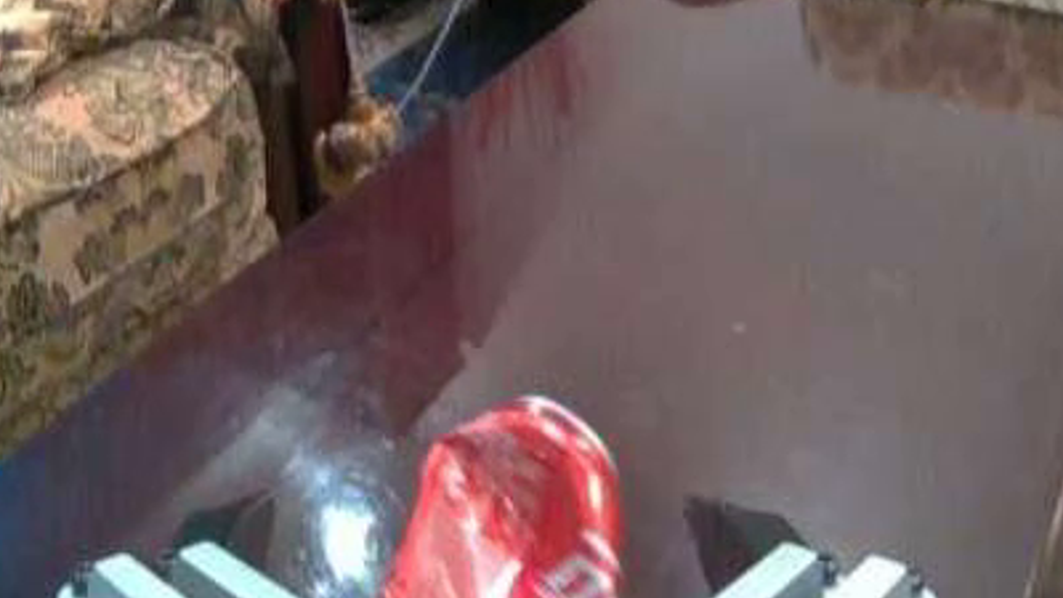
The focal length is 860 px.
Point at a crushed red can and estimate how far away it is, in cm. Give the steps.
Position in the image: (503, 508)
Opposite edges: (413, 506), (620, 506)
Apparent size = 620 - 413 = 207 px
Actual size ≈ 6.8 cm
Distance = focal length * actual size / apparent size = 860 * 6.8 / 207 = 28.3 cm
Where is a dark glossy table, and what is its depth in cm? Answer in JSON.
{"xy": [854, 195], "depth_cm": 52.5}
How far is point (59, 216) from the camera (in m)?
0.778
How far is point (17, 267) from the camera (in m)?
0.751
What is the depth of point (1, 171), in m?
0.775
